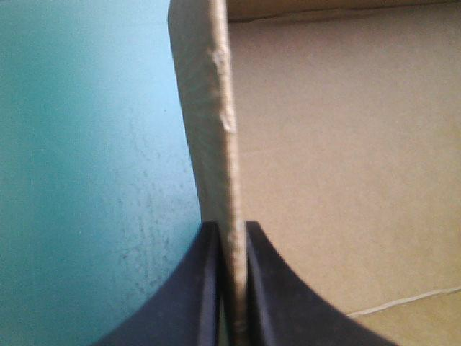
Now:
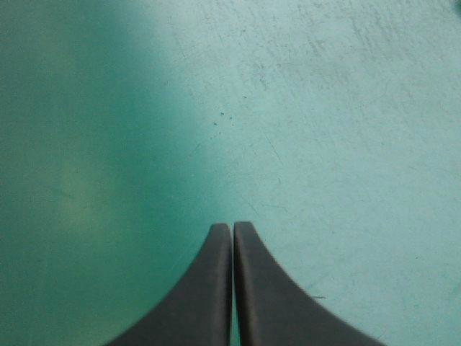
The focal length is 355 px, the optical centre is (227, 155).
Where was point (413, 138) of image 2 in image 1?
out of view
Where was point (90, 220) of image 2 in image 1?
out of view
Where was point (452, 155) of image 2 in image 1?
out of view
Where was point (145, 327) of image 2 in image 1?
on the gripper
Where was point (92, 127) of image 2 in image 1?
out of view
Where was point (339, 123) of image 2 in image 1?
out of view
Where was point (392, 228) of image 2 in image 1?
out of view
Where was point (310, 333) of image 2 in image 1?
on the gripper
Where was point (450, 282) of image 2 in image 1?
out of view
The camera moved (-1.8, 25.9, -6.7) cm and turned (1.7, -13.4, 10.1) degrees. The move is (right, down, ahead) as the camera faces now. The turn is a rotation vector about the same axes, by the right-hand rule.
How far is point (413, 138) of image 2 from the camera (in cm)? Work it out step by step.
Same point in image 1: out of view, so can't triangulate
Estimated depth: about 31.5 cm
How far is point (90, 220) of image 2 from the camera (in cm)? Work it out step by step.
Same point in image 1: out of view, so can't triangulate
Estimated depth: about 31.6 cm
